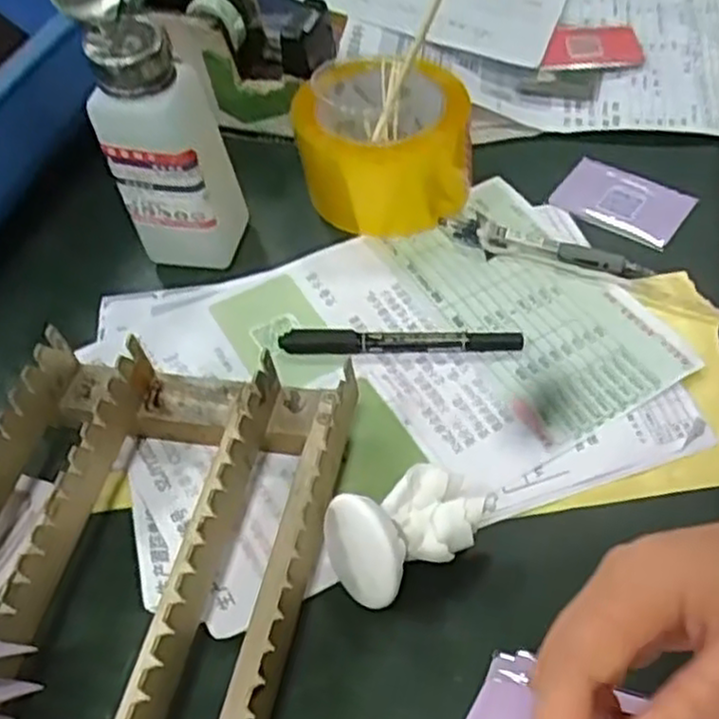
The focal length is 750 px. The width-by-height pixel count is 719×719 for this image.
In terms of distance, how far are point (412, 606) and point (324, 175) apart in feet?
0.927

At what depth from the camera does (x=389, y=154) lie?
481 mm

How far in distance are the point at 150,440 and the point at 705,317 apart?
0.321m

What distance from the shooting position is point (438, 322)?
1.485ft

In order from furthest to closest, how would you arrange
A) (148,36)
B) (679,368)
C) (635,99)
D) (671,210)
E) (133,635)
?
(635,99), (671,210), (148,36), (679,368), (133,635)

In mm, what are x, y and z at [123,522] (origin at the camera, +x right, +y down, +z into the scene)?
(-115, 84, 391)

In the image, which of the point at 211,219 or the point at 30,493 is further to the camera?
the point at 211,219

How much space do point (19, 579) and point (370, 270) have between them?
0.262 m

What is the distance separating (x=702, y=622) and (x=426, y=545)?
0.469 ft

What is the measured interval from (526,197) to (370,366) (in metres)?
0.170

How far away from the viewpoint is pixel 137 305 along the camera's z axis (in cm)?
49.0

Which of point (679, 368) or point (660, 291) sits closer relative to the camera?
point (679, 368)

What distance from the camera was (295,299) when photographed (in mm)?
479

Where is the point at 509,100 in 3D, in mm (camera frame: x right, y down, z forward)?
(111, -180, 571)

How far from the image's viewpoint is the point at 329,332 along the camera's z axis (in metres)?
0.450

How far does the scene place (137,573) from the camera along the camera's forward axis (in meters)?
0.368

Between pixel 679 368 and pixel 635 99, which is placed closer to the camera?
pixel 679 368

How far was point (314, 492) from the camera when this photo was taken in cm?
34.2

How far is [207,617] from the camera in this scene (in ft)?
1.137

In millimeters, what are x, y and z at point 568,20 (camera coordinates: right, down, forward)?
(167, -258, 625)

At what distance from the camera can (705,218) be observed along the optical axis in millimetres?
492

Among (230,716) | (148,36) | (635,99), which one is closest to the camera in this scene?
(230,716)

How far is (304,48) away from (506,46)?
155 millimetres
